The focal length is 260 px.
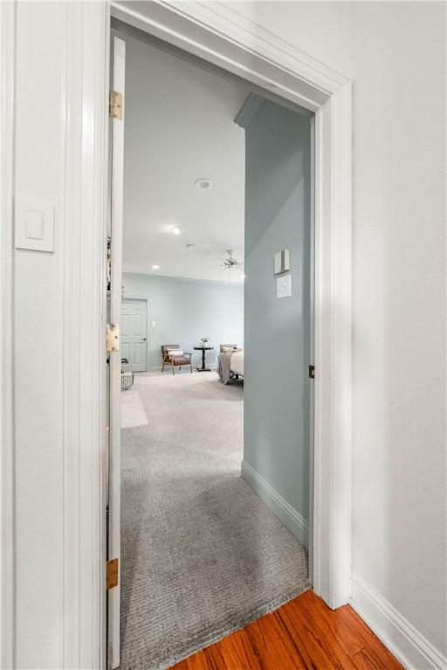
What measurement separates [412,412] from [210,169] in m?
2.80

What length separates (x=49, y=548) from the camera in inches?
25.7

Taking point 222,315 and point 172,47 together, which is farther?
point 222,315

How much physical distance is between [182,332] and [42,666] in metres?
7.61

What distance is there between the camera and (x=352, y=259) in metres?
1.09

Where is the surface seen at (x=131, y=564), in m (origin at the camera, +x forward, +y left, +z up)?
(1.22, 0.43, -1.07)

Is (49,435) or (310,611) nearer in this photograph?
(49,435)

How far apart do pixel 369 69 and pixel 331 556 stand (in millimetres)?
1912

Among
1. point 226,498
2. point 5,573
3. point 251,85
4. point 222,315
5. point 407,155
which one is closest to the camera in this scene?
point 5,573

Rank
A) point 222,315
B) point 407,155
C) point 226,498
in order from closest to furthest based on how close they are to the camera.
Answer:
point 407,155 → point 226,498 → point 222,315

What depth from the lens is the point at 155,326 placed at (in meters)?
7.78

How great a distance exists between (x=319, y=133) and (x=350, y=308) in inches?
29.6

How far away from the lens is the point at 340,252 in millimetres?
1062

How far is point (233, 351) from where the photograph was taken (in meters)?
6.23

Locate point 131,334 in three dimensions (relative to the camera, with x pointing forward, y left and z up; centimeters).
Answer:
(754, 265, 1)

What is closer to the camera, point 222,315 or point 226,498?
point 226,498

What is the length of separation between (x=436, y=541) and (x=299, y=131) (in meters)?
1.85

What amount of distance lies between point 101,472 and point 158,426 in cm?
256

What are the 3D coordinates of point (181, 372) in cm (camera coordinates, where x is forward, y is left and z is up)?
(775, 125, -110)

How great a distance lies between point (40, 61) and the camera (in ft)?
2.11

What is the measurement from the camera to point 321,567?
1.08 metres

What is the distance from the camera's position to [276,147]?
162 cm

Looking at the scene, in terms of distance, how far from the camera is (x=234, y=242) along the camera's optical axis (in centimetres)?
484
